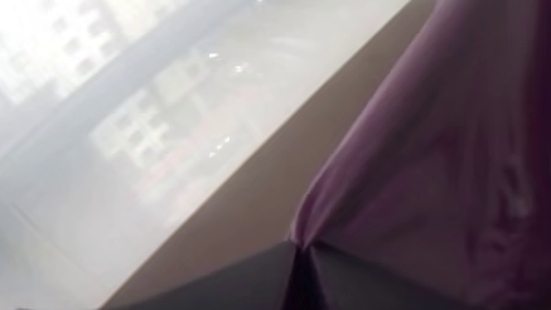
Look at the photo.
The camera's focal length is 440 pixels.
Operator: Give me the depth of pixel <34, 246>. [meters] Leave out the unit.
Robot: 0.666
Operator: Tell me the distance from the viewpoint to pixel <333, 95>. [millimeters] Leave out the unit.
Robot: 771
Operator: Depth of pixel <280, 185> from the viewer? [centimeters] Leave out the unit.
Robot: 65.7
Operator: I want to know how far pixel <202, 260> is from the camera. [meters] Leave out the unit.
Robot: 0.608
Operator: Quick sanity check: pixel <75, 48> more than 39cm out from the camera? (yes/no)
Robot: Yes
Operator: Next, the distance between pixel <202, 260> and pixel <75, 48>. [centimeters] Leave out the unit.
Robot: 38.2
